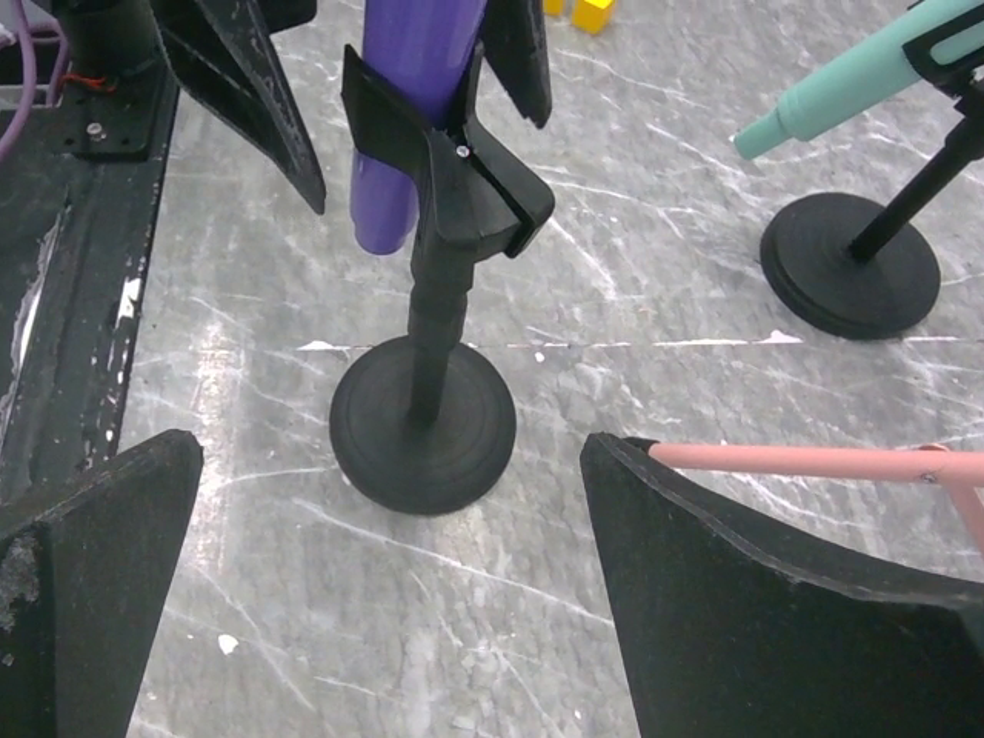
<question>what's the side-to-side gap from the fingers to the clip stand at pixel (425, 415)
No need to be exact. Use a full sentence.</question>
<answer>The side offset from the fingertips to the clip stand at pixel (425, 415) works out to 12 millimeters right.</answer>
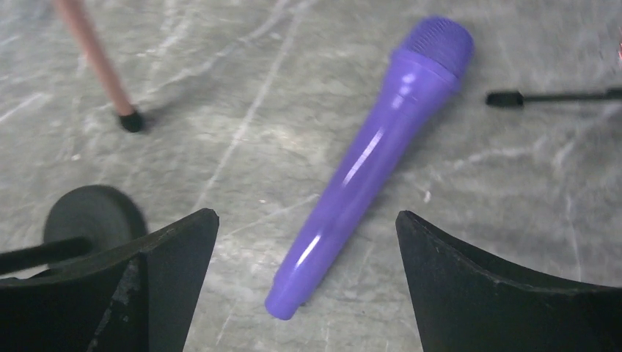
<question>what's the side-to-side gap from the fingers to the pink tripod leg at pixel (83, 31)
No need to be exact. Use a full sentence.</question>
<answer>The side offset from the fingertips to the pink tripod leg at pixel (83, 31) works out to 136 millimeters left.</answer>
